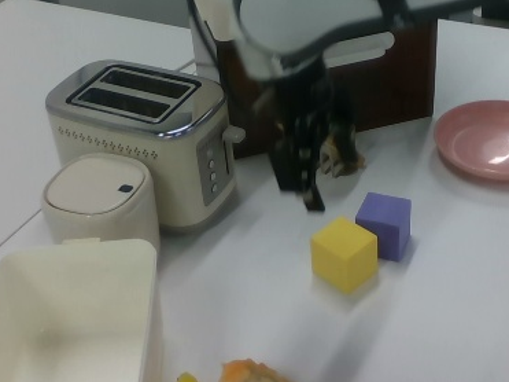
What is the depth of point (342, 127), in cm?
94.0
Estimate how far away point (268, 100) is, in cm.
88.0
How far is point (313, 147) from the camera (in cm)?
89.1
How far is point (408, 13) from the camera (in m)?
0.658
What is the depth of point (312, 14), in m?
0.680
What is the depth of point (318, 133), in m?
0.895
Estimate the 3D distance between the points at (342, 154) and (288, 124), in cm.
12.8
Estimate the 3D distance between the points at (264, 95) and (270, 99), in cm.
1.0
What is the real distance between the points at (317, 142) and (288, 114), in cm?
5.0
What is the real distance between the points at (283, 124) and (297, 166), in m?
0.048
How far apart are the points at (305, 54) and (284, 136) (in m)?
0.184
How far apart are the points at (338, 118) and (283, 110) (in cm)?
8.8
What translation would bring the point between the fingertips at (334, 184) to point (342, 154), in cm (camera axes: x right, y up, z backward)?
1.2, 3.3, -2.8
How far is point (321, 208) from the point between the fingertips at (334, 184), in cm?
4.9
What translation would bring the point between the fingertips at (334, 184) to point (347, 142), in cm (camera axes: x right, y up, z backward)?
1.7, 4.8, -1.2
